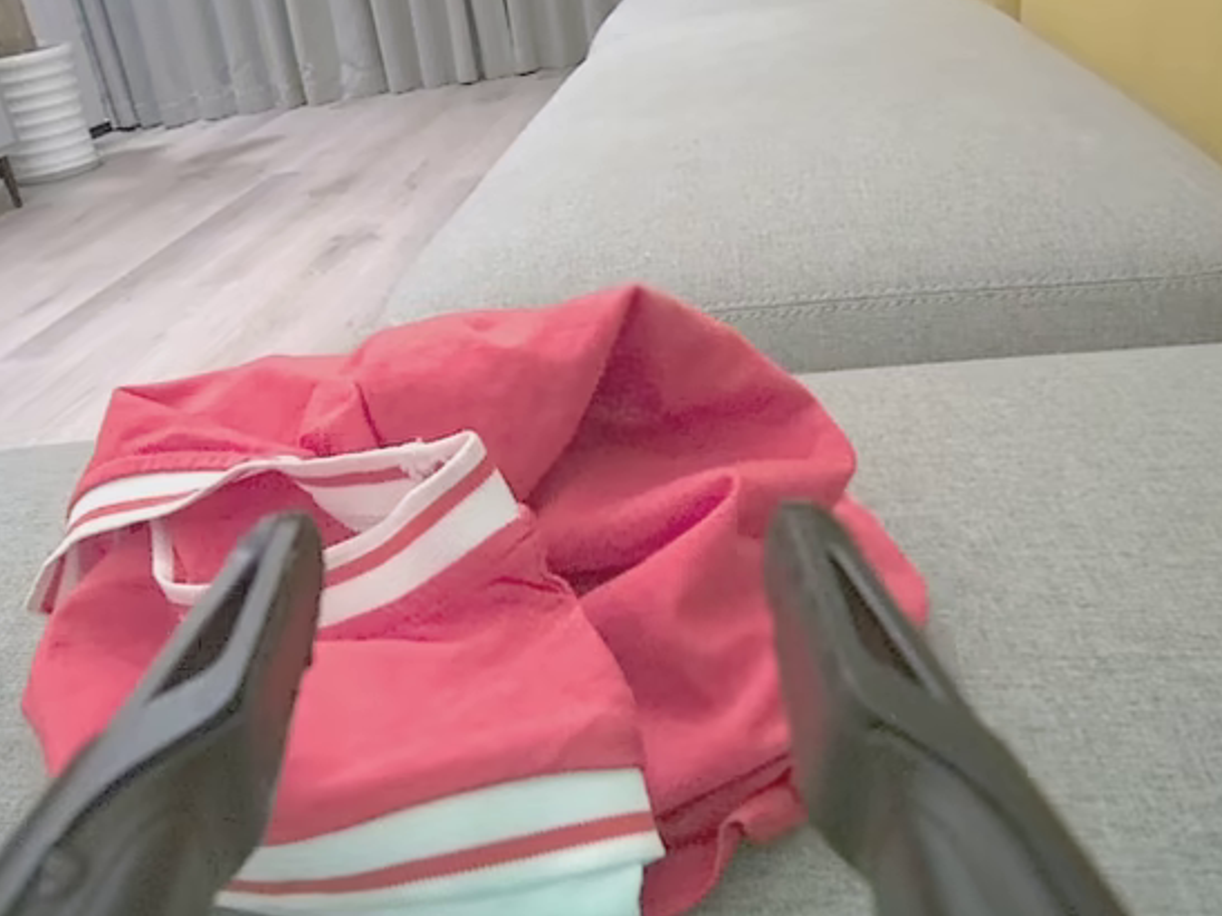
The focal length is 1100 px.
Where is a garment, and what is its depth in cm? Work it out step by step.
Location: (461, 615)
Endpoints: (274, 915), (649, 288)
Size in the image = √((649 − 274)² + (915 − 288)²) = 731 px
Actual size ≈ 15.1 cm
Distance from the camera = focal length × actual size / size in the image = 1100 × 15.1 / 731 = 22.7 cm
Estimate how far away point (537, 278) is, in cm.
67.8
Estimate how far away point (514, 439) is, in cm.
24.5
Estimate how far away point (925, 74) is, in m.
0.943
